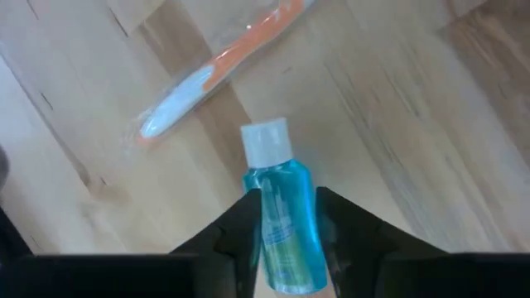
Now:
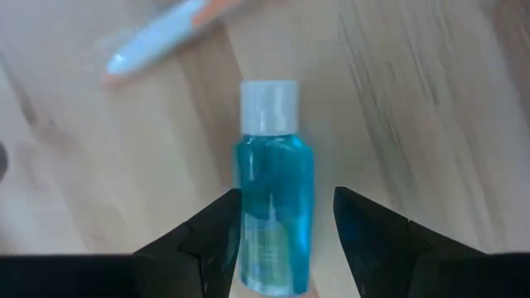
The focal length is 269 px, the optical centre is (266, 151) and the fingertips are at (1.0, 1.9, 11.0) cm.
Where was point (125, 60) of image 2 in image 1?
[154, 125]
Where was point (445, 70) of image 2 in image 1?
[421, 89]
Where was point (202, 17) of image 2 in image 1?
[210, 83]
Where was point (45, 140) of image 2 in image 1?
[102, 197]
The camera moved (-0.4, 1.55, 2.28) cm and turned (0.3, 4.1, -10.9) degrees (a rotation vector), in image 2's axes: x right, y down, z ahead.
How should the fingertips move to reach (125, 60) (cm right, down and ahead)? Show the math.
Same point in image 1: (154, 125)
Lens distortion: small
With the camera's turn undone = (154, 125) rotated by (-0.3, -4.1, 10.9) degrees = (138, 102)
Disparity in y = 102 - 60 = 42 px
Pixels from centre = 102 - 151 = -49 px
Depth = (focal length * move down - pixels from centre * move ahead) / disparity = (269 * 1.55 - (-49) * 2.28) / 42 = (416.95 - (-111.72)) / 42 = 528.67 / 42 = 12.6 cm
Right of the camera = (x - centre x) * depth / focal length = (125 - 266) * 12.6 / 269 = -6.6 cm
Down from the camera = (y - centre y) * depth / focal length = (60 - 151) * 12.6 / 269 = -4.3 cm
Offset = (right, down, depth) - fingertips = (-6.6, -4.3, 12.6) - (1.0, 1.9, 11.0) = (-7.6, -6.2, 1.6) cm
Between the fingers? no
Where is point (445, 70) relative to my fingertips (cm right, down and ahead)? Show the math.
Same point in image 1: (421, 89)
Lens distortion: small
With the camera's turn undone = (421, 89) rotated by (-0.3, -4.1, 10.9) degrees = (405, 120)
Disparity in y = 120 - 70 = 50 px
Pixels from centre = 120 - 151 = -31 px
Depth = (focal length * move down - pixels from centre * move ahead) / disparity = (269 * 1.55 - (-31) * 2.28) / 50 = (416.95 - (-70.68)) / 50 = 487.63 / 50 = 9.8 cm
Right of the camera = (x - centre x) * depth / focal length = (445 - 266) * 9.8 / 269 = 6.5 cm
Down from the camera = (y - centre y) * depth / focal length = (70 - 151) * 9.8 / 269 = -3.0 cm
Offset = (right, down, depth) - fingertips = (6.5, -3.0, 9.8) - (1.0, 1.9, 11.0) = (5.5, -4.9, -1.2) cm
Between the fingers? no
